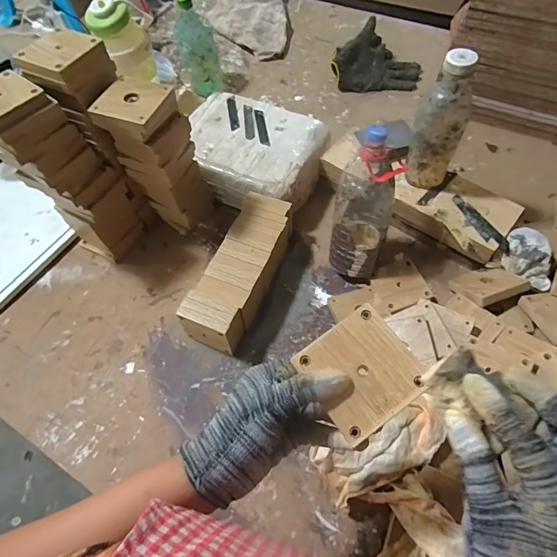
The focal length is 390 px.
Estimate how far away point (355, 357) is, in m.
0.307
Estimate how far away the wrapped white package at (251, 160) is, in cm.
75.0
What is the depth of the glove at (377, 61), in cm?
88.9
